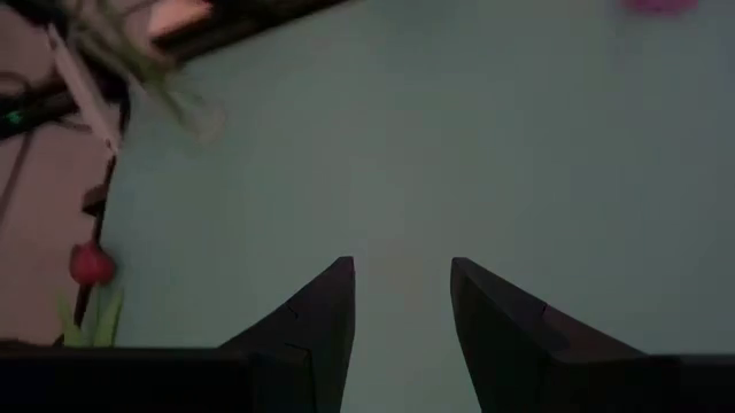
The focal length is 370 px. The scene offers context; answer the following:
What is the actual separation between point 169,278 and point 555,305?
1.095 feet

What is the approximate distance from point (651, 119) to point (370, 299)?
0.826ft

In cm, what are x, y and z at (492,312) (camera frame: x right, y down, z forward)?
(2.5, 2.1, 7.7)

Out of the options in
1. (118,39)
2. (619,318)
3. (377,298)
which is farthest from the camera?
(118,39)

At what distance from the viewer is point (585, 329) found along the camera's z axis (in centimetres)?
6.6

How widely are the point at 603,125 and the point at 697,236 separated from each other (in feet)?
0.331

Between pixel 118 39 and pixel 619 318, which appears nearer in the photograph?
pixel 619 318

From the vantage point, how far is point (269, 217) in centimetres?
34.8

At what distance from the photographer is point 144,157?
43.7 cm

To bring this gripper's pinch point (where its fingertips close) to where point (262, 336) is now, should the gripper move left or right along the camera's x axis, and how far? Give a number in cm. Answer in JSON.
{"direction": "left", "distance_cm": 2.8}

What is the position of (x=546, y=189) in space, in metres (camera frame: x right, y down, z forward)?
(0.131, -0.014, 0.280)

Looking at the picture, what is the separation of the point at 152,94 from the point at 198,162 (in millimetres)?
81

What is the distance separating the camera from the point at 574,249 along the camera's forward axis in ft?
0.843

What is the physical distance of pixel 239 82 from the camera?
433 millimetres

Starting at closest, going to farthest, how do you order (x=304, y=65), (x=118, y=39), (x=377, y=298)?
(x=377, y=298) → (x=118, y=39) → (x=304, y=65)

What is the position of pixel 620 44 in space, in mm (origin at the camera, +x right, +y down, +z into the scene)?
(210, -139, 312)

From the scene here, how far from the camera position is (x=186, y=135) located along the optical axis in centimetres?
42.9

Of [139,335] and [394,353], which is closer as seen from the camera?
[394,353]

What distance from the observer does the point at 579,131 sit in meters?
0.291

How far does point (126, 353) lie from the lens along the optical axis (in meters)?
0.035

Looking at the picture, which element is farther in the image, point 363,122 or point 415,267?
point 363,122

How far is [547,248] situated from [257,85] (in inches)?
13.48

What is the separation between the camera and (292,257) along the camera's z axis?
1.061ft

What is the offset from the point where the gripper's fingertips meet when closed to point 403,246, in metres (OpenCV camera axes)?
(0.015, 0.011, 0.187)

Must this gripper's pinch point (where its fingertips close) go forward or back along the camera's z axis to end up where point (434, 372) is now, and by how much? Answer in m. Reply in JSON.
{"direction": "forward", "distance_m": 0.142}

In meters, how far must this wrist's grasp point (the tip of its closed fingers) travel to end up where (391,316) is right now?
0.178

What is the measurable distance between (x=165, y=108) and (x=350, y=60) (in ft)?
0.677
